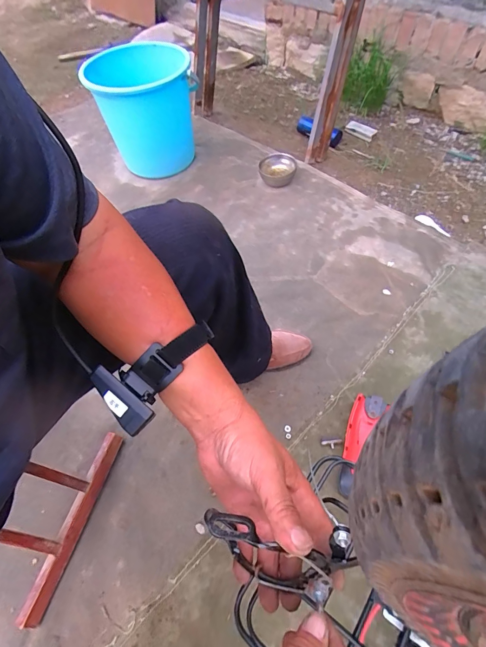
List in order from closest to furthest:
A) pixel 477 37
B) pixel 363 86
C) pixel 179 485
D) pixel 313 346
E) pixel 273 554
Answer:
pixel 273 554, pixel 179 485, pixel 313 346, pixel 477 37, pixel 363 86

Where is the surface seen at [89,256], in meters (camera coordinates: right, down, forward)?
(-0.130, -0.057, 0.292)

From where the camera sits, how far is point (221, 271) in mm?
411

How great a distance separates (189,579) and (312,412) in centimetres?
37.8

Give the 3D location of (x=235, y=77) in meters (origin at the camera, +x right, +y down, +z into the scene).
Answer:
(-0.038, -1.314, 1.825)

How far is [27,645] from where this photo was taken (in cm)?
55.2

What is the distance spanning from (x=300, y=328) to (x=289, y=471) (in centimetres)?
59.0

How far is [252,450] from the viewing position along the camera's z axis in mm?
280

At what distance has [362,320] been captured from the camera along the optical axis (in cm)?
86.1

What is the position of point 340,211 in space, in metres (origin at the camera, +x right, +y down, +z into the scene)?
(0.311, -0.357, 1.093)

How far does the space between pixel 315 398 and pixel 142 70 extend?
122.3cm

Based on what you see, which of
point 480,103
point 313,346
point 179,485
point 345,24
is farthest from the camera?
point 345,24

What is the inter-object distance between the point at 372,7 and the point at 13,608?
2105 mm

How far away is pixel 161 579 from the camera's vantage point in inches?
23.14

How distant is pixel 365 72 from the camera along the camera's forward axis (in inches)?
57.39

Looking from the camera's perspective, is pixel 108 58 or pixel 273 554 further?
pixel 108 58

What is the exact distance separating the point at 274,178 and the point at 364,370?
29.17 inches

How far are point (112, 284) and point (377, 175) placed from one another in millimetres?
1157

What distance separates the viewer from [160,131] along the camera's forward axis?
3.861 feet

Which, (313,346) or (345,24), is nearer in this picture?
(313,346)

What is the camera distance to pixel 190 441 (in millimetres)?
717

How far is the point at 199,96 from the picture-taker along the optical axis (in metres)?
1.580

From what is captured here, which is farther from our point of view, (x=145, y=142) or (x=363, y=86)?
(x=363, y=86)
